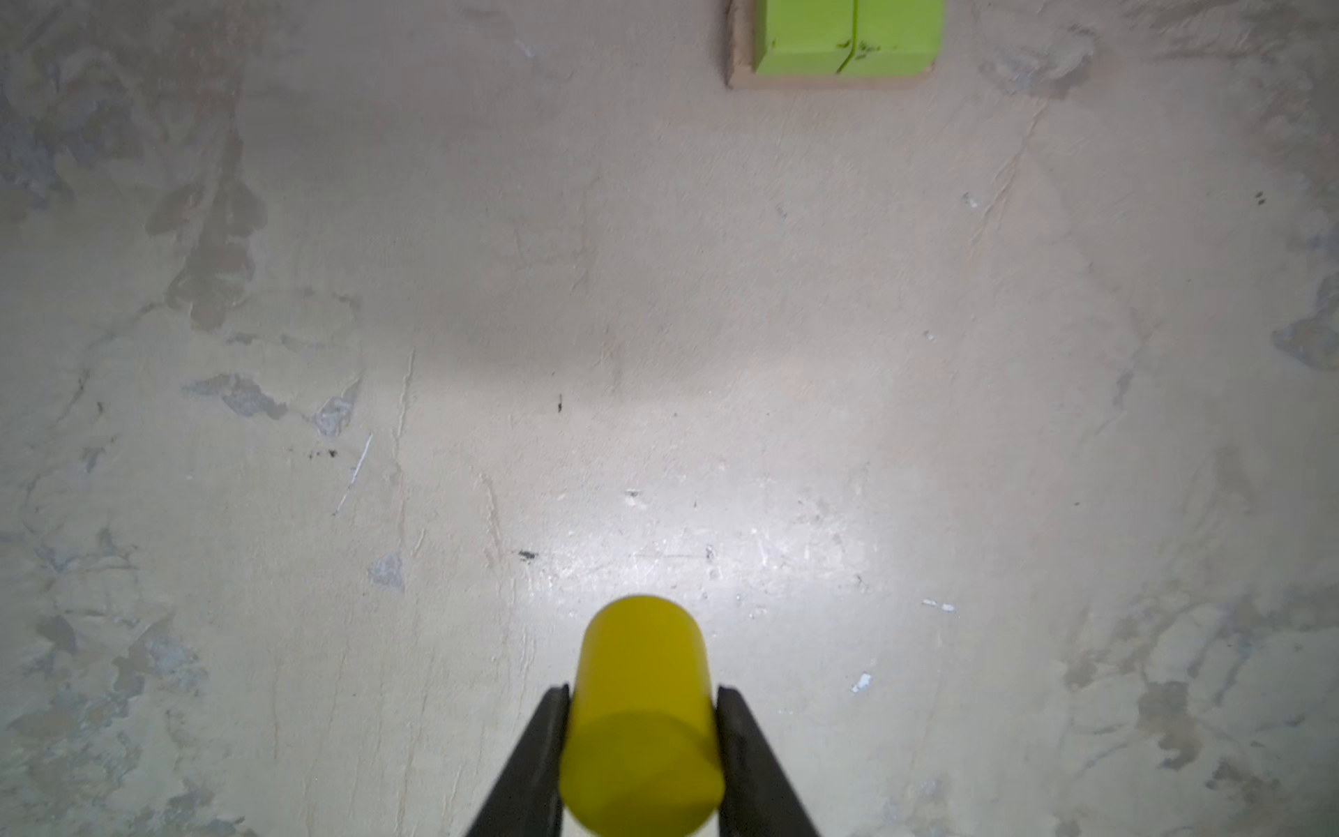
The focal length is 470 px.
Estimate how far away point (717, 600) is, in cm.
21.6
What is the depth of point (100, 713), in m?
0.220
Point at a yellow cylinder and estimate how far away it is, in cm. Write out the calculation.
Location: (639, 768)
Edges: (569, 716), (713, 716)
Size in pixels = 713 − 569 = 144 px
Physical size ≈ 2.6 cm
Distance from the camera = focal length × physical size / size in pixels = 470 × 2.6 / 144 = 8.5 cm
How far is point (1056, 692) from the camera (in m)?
0.225
